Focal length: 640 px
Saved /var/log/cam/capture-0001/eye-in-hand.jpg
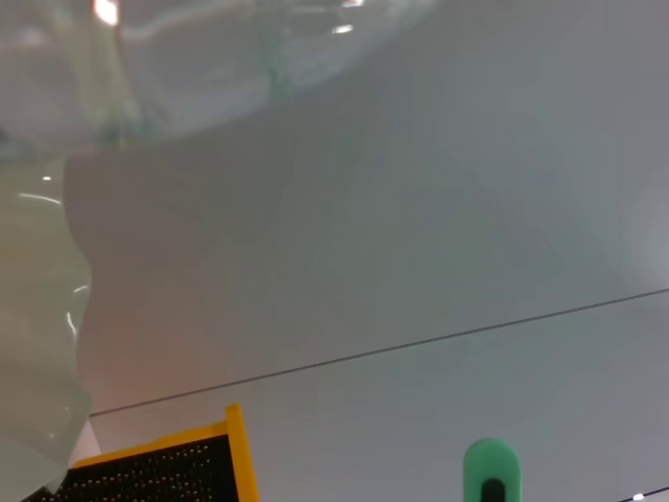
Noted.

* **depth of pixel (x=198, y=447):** 265 mm
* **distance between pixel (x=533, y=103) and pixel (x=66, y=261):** 358 mm
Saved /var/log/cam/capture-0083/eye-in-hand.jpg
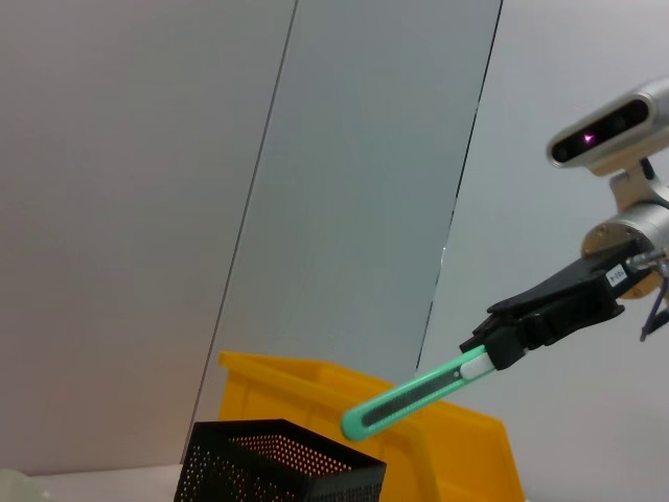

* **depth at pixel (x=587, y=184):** 846 mm
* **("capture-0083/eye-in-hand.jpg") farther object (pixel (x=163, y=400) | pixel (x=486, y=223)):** pixel (x=486, y=223)
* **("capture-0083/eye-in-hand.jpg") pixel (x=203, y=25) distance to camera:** 547 mm
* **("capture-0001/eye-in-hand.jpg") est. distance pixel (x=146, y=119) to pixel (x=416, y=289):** 272 mm
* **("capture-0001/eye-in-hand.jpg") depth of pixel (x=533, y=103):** 488 mm
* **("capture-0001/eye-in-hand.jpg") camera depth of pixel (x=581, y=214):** 566 mm
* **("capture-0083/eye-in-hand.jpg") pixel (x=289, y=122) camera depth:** 643 mm
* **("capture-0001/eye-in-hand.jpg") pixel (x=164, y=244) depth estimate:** 466 mm
